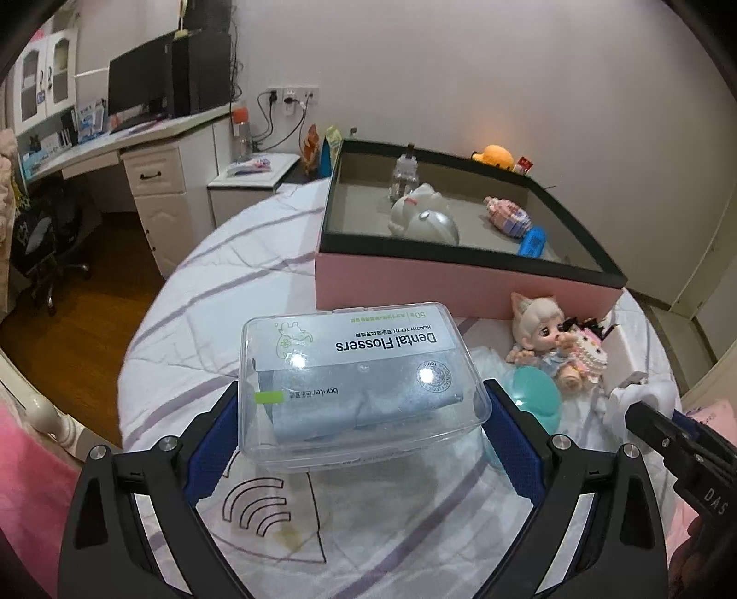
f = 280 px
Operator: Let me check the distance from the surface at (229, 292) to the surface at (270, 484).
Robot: 13 centimetres
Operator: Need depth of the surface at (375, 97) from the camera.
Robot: 101 centimetres
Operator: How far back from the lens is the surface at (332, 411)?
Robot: 9 centimetres
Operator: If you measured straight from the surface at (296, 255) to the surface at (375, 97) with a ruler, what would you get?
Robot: 117 centimetres
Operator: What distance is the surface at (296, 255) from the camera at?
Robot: 23 centimetres
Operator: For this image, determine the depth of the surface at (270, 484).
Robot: 11 centimetres
